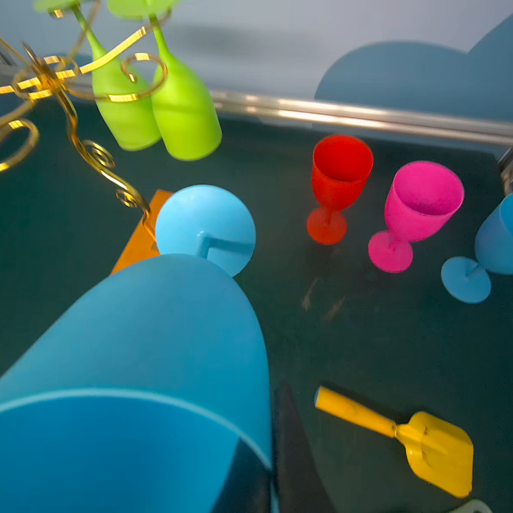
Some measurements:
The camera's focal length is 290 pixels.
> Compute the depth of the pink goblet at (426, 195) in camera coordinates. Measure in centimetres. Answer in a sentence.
The distance between the lens and the pink goblet at (426, 195) is 40.9 centimetres.
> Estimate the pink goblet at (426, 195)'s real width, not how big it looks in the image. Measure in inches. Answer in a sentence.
The breadth of the pink goblet at (426, 195) is about 2.9 inches.
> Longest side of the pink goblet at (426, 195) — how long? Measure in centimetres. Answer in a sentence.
Along its longest axis, the pink goblet at (426, 195) measures 18.0 centimetres.
